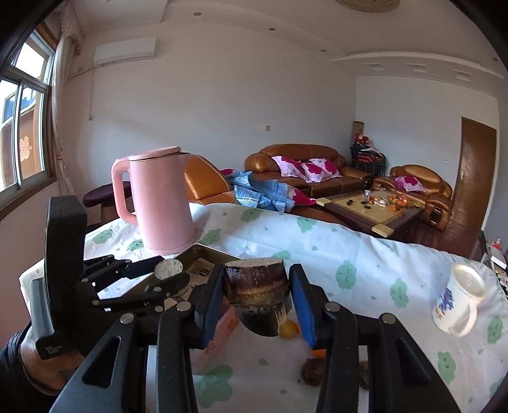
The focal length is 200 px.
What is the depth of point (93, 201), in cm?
139.7
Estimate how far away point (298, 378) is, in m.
0.173
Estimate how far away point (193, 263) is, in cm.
37.1
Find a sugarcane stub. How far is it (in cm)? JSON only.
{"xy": [255, 289], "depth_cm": 10.0}
